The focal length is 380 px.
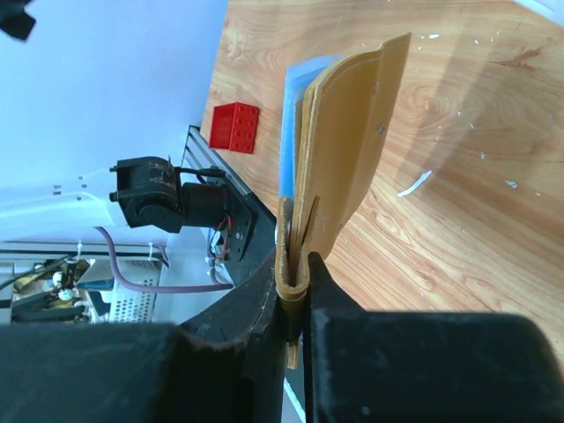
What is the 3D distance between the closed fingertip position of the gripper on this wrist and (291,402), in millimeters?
88

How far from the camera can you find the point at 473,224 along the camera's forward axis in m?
0.220

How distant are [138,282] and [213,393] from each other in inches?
36.19

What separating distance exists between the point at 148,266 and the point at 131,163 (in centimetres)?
45.7

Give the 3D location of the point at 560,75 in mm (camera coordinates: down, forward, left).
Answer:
(-71, 183, -144)

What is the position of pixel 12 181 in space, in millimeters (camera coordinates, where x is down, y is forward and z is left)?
(-54, 724, 490)

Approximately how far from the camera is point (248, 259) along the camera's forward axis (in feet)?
1.610

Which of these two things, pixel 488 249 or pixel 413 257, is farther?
pixel 413 257

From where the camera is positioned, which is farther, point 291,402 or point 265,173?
point 265,173

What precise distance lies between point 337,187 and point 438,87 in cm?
16.4

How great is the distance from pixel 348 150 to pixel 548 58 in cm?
14.4

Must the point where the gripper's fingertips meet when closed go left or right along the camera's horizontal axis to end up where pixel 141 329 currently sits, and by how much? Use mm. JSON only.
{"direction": "left", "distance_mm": 19}

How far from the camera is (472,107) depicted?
22.6 centimetres

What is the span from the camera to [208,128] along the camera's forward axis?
2.312ft

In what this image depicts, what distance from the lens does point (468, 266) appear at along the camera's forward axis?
0.725 feet

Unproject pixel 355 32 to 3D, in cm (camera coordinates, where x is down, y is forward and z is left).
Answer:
(-16.4, 33.9, -6.7)

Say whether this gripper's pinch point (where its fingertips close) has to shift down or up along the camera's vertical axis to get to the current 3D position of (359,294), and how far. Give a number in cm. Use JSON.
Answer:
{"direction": "down", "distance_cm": 5.1}

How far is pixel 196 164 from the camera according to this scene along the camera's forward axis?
2.459 feet

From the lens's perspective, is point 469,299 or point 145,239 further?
point 145,239

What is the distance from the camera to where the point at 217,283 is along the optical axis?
1.839ft

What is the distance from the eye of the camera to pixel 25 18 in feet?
1.078

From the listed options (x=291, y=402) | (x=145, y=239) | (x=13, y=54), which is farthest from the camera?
(x=145, y=239)

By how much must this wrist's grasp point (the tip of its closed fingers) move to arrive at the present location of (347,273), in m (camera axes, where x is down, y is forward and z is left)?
(0.036, 0.172, -0.051)

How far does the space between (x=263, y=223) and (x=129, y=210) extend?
16.5 centimetres

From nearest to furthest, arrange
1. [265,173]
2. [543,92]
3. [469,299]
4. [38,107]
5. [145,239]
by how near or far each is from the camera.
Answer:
[543,92] < [469,299] < [265,173] < [38,107] < [145,239]

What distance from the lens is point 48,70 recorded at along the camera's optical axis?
66.3cm

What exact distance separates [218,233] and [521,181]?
44.1 centimetres
